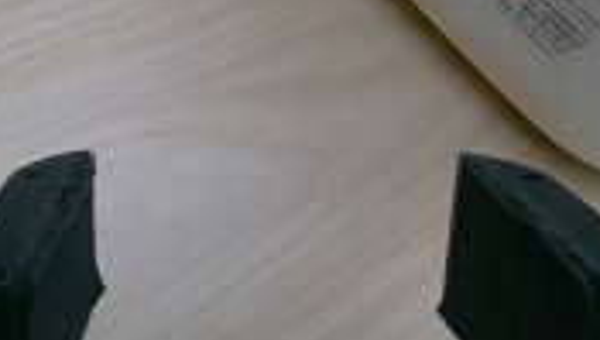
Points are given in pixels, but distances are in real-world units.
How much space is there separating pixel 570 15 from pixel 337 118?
2.12 inches

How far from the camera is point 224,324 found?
0.144 meters

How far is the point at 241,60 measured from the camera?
0.181m

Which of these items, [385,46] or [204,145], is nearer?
[204,145]

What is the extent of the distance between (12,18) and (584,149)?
135mm

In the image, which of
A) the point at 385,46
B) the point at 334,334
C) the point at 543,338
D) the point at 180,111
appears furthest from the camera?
the point at 385,46

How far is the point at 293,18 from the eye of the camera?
7.55 inches

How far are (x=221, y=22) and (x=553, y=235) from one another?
0.121 meters

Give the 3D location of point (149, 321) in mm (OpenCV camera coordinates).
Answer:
(-29, 29, 141)

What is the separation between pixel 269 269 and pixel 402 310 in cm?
2.8

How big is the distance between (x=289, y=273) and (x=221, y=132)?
0.121 ft

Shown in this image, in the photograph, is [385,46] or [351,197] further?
[385,46]

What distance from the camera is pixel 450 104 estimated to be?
18.8 cm

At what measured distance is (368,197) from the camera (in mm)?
168

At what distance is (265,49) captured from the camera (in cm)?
18.5

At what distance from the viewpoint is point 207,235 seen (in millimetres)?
154

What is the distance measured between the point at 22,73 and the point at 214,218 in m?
0.056

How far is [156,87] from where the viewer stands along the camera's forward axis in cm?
17.1

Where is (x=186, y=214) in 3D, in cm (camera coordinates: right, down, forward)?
(-2.4, 0.9, 15.5)

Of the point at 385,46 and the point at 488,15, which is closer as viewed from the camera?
the point at 488,15

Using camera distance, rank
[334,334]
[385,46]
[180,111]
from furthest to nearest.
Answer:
[385,46]
[180,111]
[334,334]

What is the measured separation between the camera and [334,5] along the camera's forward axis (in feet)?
0.650

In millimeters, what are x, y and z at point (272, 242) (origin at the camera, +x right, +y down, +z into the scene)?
(-6, 15, 156)
